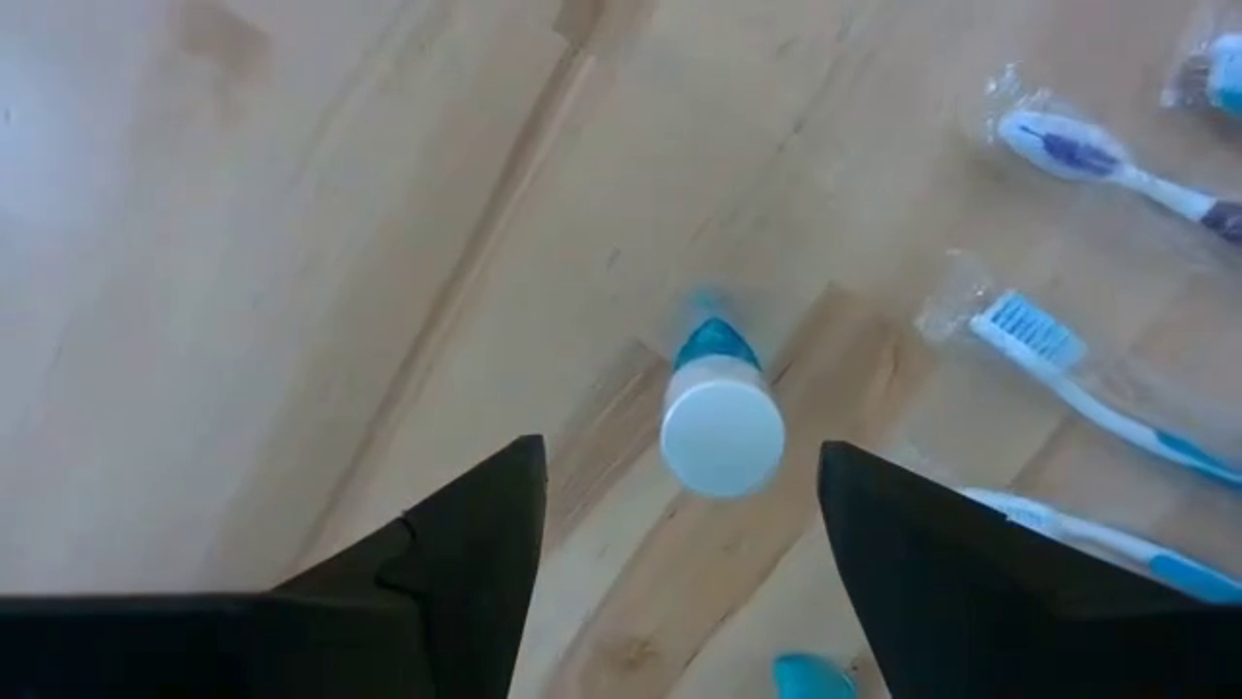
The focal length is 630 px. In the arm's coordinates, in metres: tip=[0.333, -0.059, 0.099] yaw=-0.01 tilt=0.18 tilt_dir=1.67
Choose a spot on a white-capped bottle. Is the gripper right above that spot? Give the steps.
White-capped bottle: pixel (722, 412)
Going straight down, the gripper lands at: (682, 455)
Error right in the picture: about 0.007 m
Error up in the picture: about 0.008 m
Picture right, in the arm's axes = (cos(yaw), sin(yaw)) = (cos(-0.01), sin(-0.01)) = (1.000, -0.010)
Picture up, in the arm's axes = (-sin(yaw), cos(yaw)) = (0.010, 1.000)
Move = error right * picture right + error up * picture up = 0.007 * (1.000, -0.010) + 0.008 * (0.010, 1.000) = (0.007, 0.008) m
New position = tip + move = (0.333, -0.059) + (0.007, 0.008) = (0.340, -0.051) m
Length of the move = sqrt(0.007^2 + 0.008^2) = 0.011 m
Lined up (within 0.02 m)? 0.011 < 0.02, so yes
